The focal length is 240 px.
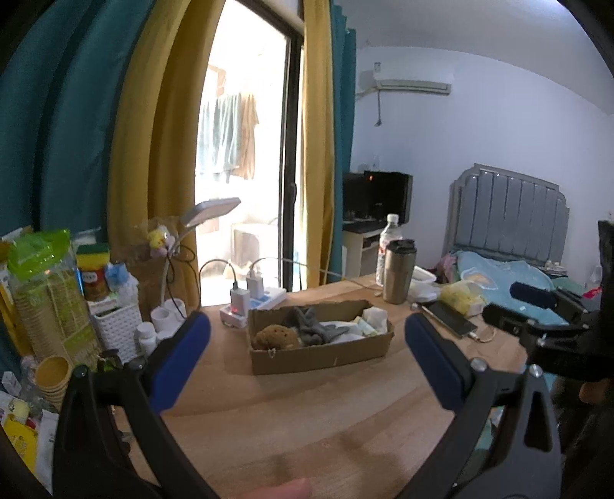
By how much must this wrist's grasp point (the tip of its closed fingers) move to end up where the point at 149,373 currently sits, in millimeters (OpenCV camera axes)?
(-57, 11, -67)

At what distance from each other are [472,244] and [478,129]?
115.4 cm

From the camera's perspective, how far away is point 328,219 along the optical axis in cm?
130.0

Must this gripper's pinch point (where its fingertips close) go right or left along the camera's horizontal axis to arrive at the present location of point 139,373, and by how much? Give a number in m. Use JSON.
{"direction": "left", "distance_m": 0.061}

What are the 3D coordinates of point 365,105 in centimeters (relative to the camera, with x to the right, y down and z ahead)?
(63.1, -150.8, 210.7)

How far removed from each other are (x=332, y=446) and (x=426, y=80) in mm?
2625

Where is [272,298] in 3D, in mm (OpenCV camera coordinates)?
(-84, 129, 593)

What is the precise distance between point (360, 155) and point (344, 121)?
2.143 ft

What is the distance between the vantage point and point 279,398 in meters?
0.316

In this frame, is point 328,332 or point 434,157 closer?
point 328,332

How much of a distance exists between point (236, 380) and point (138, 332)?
196 mm

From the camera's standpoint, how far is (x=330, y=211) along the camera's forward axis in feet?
4.245

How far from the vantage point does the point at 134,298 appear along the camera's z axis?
0.338 metres

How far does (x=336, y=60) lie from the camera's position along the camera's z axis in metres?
1.088

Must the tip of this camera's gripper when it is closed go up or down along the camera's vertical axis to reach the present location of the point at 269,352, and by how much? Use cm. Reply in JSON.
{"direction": "down", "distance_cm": 12.7}

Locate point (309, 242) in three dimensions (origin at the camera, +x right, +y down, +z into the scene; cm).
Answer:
(2.3, -2.9, 123.3)

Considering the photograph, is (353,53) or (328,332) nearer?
(328,332)

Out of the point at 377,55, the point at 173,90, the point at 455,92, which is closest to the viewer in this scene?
the point at 173,90

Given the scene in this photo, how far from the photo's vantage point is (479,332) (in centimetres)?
43.5

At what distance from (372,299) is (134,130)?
2.529ft

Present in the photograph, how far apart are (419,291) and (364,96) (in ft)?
7.538

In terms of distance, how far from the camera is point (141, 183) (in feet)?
1.497

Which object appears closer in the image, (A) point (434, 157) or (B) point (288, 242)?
(B) point (288, 242)

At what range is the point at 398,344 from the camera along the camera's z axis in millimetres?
445

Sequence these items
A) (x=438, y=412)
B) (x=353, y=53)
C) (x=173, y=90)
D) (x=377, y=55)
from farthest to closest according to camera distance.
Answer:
(x=377, y=55)
(x=353, y=53)
(x=173, y=90)
(x=438, y=412)

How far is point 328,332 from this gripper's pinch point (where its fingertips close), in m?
0.283

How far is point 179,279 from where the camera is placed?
0.495 metres
